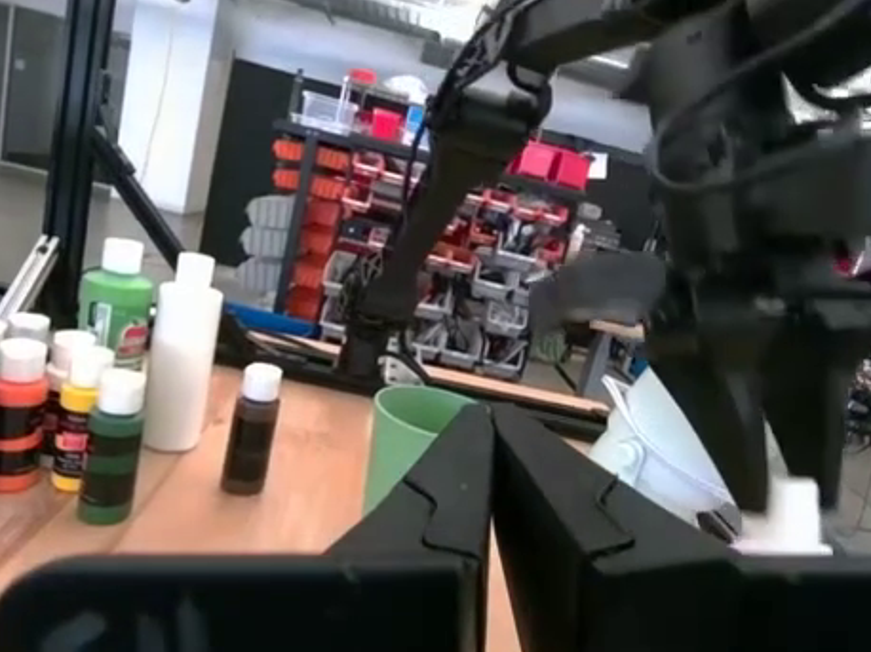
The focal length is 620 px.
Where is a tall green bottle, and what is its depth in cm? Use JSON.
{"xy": [115, 289], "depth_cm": 46.4}
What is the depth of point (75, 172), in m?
0.673
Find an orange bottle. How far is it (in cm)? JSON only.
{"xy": [18, 383], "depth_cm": 39.7}
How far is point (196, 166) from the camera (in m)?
4.161
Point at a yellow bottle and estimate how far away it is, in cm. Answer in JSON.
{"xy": [94, 358], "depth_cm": 41.6}
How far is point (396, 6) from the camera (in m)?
4.368
